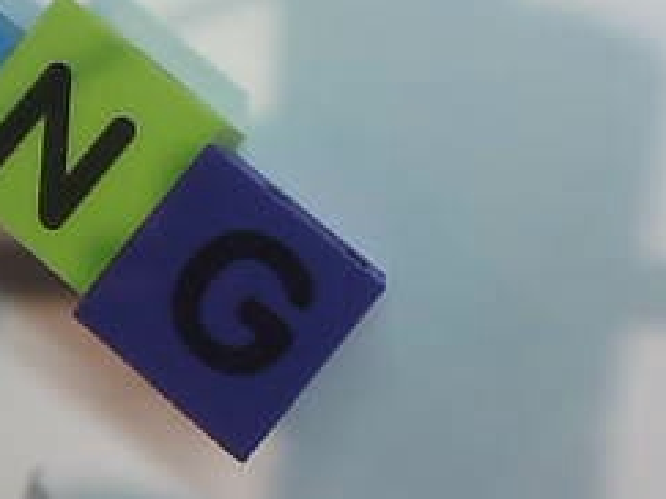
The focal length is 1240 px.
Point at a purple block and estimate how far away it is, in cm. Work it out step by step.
Location: (231, 294)
Edge pixels: (158, 387), (303, 208)
Apparent size = √((303 − 158)² + (387 − 208)²) = 230 px
Real size ≈ 5.1 cm
Distance from the camera = focal length × real size ÷ apparent size = 1240 × 5.1 ÷ 230 = 27.5 cm
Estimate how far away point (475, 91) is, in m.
0.319
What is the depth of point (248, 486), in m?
0.318
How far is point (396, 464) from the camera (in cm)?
31.3
